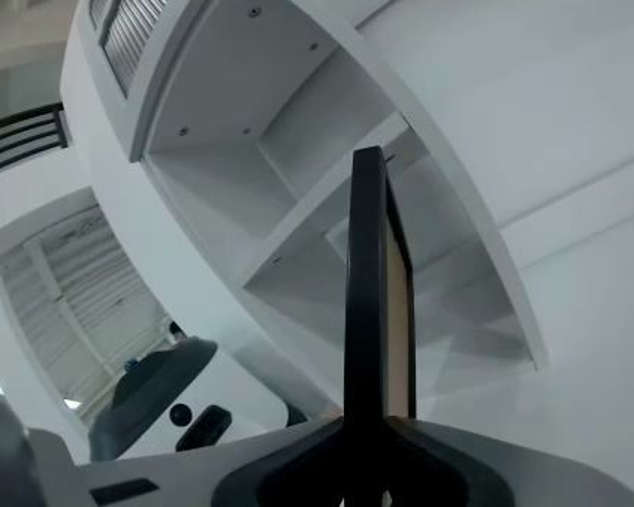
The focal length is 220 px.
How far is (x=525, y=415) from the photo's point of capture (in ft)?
0.35

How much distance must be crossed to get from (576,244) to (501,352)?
0.26m

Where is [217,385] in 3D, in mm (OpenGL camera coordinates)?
(-289, -339, -550)

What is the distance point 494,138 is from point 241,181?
417mm

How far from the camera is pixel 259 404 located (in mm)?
577

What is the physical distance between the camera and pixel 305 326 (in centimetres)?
32.7

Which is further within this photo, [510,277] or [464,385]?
[464,385]

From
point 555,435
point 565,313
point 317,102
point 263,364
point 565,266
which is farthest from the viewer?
point 263,364

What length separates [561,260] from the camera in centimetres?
22.5

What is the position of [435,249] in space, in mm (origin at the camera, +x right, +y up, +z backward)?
(215, 15, -380)

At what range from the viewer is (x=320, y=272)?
0.41 m

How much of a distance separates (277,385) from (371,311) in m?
0.98

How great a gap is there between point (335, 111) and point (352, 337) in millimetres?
422

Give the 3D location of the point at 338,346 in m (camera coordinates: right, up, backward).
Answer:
(0.031, -0.148, -0.342)

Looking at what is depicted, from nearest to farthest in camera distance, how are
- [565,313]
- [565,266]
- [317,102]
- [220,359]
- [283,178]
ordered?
[565,313] → [565,266] → [317,102] → [283,178] → [220,359]

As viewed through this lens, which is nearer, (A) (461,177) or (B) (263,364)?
(A) (461,177)

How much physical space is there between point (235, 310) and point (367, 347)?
31.96 inches

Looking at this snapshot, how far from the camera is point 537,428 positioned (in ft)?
0.29

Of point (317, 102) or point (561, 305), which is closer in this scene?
point (561, 305)

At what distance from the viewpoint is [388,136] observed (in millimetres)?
154

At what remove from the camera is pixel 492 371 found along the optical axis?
16.6cm

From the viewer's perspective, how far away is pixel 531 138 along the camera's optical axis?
0.24 metres

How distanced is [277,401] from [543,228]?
80.8 centimetres
